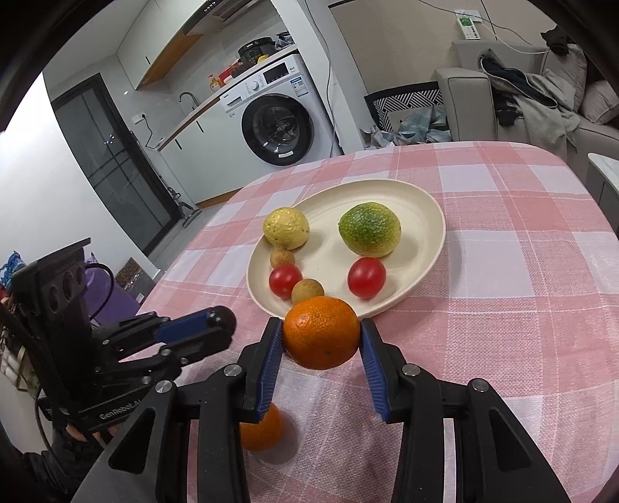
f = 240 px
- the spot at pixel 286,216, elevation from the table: 4.5cm
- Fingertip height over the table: 4.4cm
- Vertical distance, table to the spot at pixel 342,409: 0.0cm
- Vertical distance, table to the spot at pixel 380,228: 3.9cm
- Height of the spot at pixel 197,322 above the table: 5.3cm
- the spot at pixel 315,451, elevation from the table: 0.0cm
